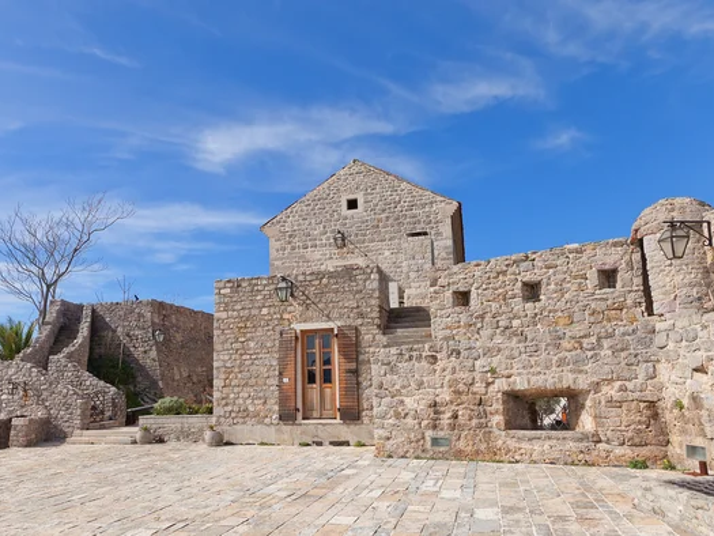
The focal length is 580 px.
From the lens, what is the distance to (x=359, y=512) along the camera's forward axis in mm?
5889

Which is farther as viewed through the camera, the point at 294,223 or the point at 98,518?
the point at 294,223

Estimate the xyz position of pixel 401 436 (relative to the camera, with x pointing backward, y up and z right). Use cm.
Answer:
(-974, -279, 74)

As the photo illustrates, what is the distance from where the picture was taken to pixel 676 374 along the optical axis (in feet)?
26.1

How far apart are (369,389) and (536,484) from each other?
500cm

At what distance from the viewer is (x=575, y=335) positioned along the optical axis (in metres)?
8.98

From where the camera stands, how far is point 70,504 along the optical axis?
675cm

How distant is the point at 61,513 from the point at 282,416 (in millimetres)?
6063

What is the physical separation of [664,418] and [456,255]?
9195mm

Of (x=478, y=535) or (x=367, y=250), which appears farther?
(x=367, y=250)

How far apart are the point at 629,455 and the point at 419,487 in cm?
325

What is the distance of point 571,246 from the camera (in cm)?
949

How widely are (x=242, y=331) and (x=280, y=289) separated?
55.6 inches

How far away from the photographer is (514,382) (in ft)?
30.1

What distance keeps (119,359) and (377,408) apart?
463 inches

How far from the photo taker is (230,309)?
13105 mm

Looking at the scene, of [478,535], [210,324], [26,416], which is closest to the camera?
[478,535]

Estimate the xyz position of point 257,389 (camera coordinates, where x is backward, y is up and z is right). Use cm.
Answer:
(-1249, -261, -213)

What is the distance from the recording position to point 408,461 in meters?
9.19

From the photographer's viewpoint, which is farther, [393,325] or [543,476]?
[393,325]

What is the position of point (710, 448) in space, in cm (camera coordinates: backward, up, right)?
(-728, -221, 433)

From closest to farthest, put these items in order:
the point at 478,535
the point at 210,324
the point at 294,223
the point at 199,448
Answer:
the point at 478,535, the point at 199,448, the point at 294,223, the point at 210,324

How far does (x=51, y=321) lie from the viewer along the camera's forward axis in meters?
19.1
